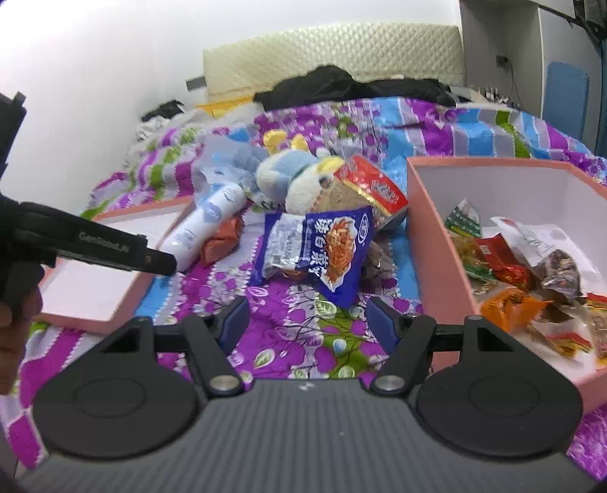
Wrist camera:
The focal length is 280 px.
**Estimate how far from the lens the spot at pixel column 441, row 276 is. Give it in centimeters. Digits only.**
21.0

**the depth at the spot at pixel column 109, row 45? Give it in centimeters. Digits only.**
116.4

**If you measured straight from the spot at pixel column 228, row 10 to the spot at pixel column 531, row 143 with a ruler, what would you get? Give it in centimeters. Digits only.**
203.3

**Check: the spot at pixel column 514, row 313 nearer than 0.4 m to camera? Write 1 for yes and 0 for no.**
1

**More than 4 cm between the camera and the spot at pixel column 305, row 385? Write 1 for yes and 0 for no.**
1

